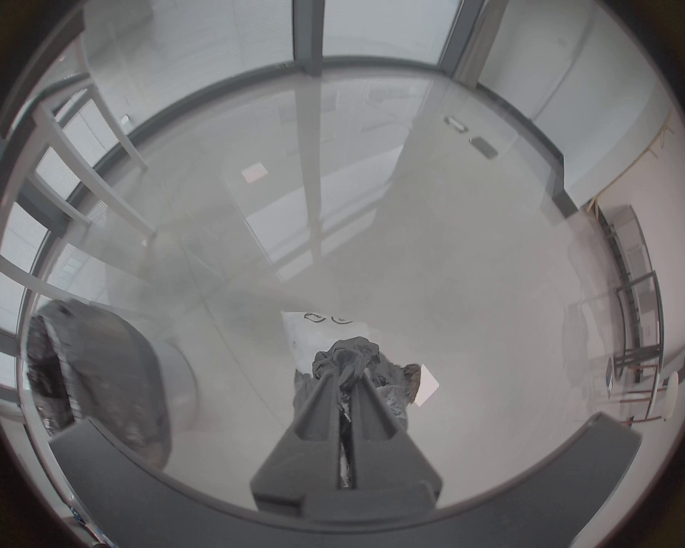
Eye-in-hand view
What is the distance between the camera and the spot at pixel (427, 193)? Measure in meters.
Around 0.43 meters
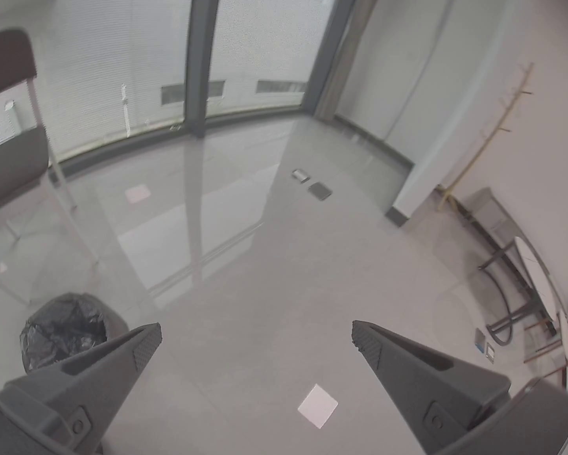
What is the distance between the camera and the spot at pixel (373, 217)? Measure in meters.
Around 1.28 meters
